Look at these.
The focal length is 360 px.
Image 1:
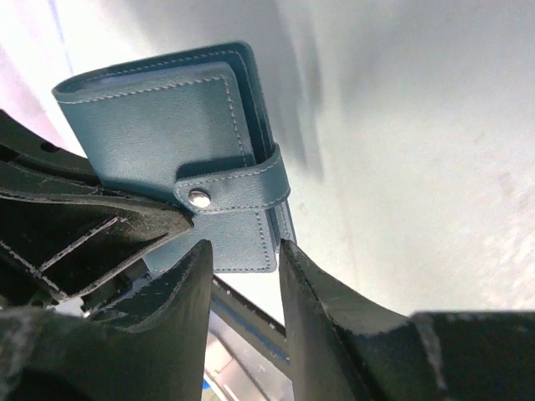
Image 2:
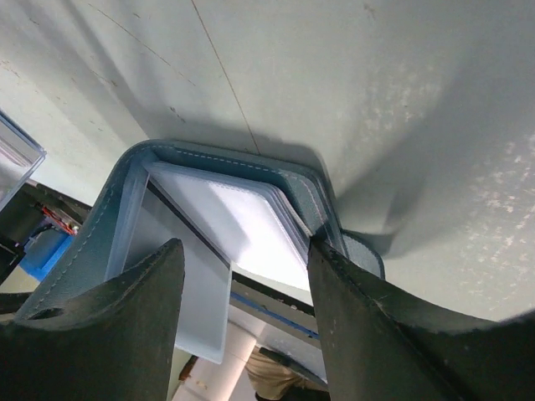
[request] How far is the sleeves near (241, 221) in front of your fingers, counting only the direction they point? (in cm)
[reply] 0.6 cm
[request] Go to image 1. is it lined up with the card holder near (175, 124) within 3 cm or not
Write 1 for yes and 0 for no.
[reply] 0
